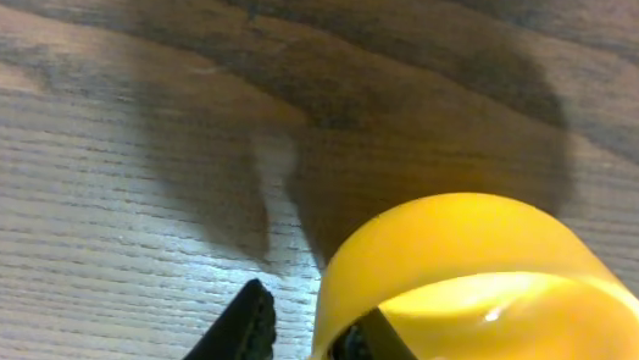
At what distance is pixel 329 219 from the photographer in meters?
0.102

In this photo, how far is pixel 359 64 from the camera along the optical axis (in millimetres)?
86

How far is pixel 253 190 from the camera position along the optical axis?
9.8cm

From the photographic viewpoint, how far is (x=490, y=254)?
0.249 feet

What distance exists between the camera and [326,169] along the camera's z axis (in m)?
0.096

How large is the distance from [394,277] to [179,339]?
74 millimetres

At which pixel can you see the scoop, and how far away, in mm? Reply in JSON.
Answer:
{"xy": [484, 269], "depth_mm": 73}

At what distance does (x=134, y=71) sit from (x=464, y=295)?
0.097m

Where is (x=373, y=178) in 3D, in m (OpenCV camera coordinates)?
(0.013, 0.000, 0.097)

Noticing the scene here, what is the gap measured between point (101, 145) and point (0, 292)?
0.189 ft

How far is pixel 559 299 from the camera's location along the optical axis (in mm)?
98

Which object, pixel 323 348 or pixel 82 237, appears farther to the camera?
pixel 82 237

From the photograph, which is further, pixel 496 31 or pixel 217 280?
pixel 217 280

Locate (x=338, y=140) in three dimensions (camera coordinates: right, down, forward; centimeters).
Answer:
(0.4, -0.9, 9.3)

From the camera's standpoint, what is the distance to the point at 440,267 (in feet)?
0.248

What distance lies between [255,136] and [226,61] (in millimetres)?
18

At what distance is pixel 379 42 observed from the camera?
3.31 inches

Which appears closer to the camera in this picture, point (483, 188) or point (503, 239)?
point (503, 239)
